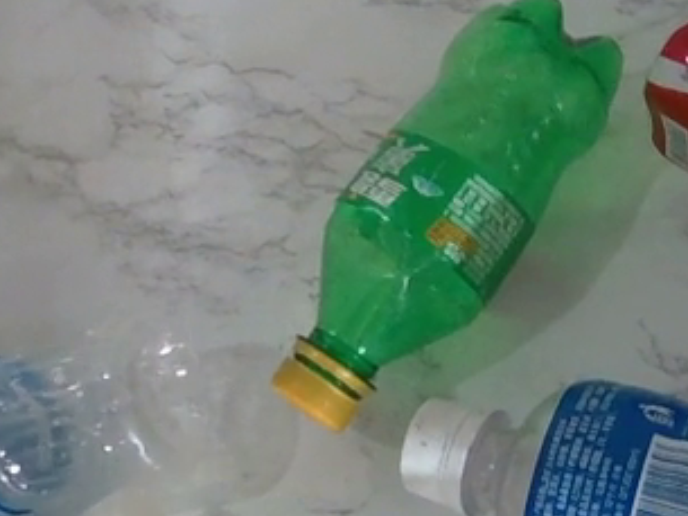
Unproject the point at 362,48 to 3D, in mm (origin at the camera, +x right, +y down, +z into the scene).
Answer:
(8, -95, 406)

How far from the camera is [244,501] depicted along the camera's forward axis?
0.321 metres

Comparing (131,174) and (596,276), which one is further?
(131,174)

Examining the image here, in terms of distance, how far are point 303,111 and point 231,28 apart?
3.11 inches

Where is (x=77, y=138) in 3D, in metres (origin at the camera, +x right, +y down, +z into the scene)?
(-0.138, -0.062, 0.456)

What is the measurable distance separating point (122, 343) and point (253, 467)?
0.299 feet

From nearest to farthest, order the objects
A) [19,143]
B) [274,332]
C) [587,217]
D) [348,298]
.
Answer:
1. [348,298]
2. [587,217]
3. [274,332]
4. [19,143]

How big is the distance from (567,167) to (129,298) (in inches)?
7.60

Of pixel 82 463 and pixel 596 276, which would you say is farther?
pixel 82 463

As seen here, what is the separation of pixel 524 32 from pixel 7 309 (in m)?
0.270

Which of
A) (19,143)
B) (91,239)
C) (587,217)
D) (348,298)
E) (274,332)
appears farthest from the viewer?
(19,143)

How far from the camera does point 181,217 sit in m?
0.400

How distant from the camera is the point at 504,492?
0.779 ft

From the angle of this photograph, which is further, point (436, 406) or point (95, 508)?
point (95, 508)

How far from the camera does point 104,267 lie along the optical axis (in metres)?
0.405

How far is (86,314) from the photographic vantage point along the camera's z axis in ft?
1.298

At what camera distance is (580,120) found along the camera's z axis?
29.7cm

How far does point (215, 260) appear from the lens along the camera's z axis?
0.381 m

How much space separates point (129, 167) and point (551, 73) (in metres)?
0.220

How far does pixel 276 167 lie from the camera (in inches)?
15.43

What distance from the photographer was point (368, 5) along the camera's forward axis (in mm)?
417

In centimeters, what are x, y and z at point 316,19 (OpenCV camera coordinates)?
(-1.3, -11.4, 42.6)

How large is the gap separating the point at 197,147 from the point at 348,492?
0.614ft
